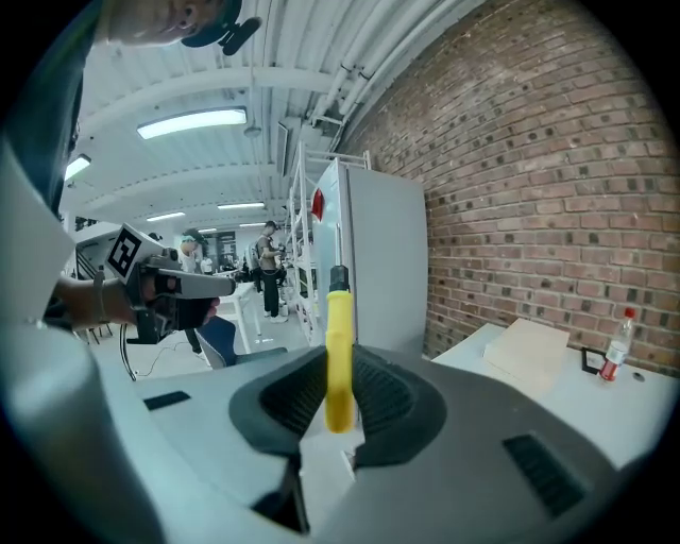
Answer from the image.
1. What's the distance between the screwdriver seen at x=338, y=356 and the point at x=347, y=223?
608 millimetres
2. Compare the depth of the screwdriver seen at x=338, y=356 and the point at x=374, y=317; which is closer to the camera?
the screwdriver seen at x=338, y=356
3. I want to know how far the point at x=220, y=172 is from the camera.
2317 millimetres
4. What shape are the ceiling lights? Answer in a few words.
Long and rectangular
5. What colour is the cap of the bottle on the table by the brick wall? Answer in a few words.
Red
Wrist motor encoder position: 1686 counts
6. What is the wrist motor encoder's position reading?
The wrist motor encoder reads 1686 counts.
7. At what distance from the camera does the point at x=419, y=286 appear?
849 millimetres
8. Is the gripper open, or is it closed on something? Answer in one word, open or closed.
Closed
